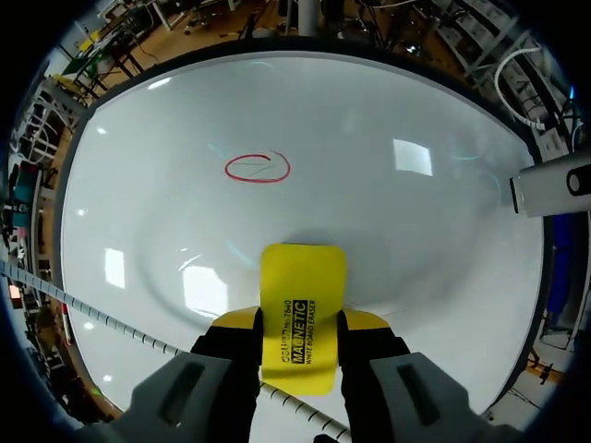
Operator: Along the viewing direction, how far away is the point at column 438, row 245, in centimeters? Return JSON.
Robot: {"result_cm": 13.3}
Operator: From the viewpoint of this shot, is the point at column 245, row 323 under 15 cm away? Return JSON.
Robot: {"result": true}
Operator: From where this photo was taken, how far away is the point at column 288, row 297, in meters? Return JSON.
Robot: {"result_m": 0.100}
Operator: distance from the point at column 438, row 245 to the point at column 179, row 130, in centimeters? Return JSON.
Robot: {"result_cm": 25.5}
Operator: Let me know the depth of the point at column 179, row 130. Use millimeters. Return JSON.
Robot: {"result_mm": 143}
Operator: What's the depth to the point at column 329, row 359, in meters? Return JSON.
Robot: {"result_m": 0.093}
